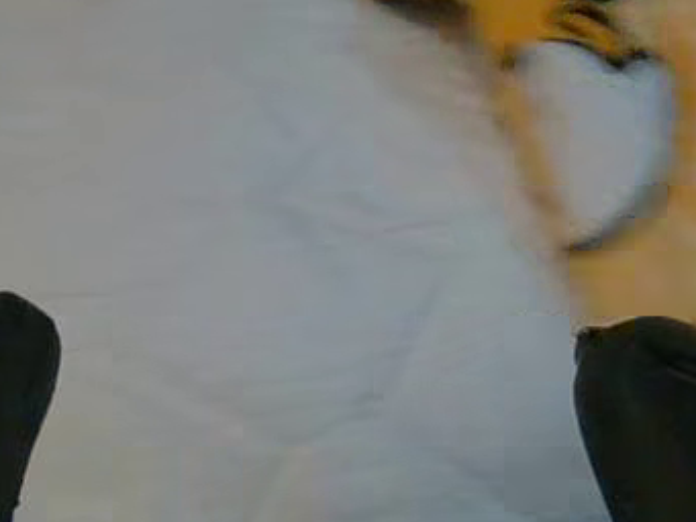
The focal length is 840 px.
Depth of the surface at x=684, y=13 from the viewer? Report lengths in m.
about 0.428 m
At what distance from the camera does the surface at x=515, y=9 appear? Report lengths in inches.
about 16.3 in
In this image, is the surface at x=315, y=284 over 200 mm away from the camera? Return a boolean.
true
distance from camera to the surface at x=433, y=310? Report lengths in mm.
about 349 mm
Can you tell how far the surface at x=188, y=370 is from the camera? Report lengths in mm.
about 328 mm
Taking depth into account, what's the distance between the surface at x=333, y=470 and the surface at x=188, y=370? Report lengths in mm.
about 71 mm
